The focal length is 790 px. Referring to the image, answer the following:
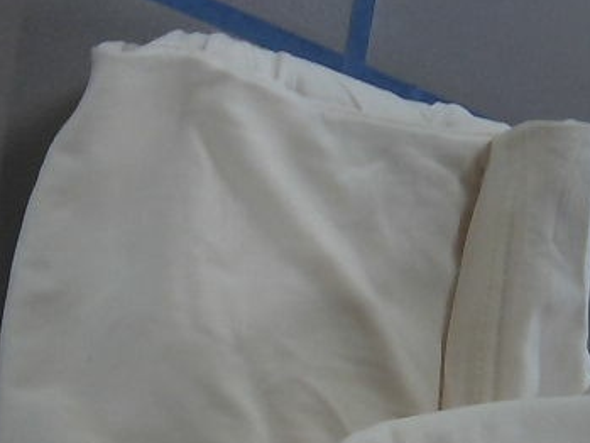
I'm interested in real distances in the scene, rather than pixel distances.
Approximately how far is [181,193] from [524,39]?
0.195 m

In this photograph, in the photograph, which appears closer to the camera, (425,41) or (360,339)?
(360,339)

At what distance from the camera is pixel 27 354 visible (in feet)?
0.794

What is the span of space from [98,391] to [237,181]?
3.27 inches

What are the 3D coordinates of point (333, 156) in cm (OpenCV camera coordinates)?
(1.4, -2.4, 28.8)

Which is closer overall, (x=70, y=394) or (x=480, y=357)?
(x=70, y=394)

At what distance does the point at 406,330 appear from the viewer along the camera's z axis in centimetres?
31.1

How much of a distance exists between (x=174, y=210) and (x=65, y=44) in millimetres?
69

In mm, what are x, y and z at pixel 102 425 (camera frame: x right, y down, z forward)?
(-61, 64, 245)

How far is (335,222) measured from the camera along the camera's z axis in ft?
0.958

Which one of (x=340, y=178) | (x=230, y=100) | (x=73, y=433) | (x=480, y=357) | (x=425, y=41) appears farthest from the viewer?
(x=425, y=41)

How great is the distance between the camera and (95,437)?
244 millimetres

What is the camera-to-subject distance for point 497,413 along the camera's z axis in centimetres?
23.0

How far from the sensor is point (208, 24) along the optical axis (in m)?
0.297

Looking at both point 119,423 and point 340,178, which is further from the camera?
point 340,178

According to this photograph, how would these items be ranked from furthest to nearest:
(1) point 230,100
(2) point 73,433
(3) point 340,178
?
(3) point 340,178, (1) point 230,100, (2) point 73,433

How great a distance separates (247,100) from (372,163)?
0.187 feet

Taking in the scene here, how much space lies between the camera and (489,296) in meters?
0.315

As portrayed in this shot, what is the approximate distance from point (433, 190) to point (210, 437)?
5.18 inches

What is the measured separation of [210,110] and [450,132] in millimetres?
105

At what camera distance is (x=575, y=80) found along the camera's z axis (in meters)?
0.380

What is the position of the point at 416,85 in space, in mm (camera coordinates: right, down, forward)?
(52, -58, 339)

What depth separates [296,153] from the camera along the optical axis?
0.281m
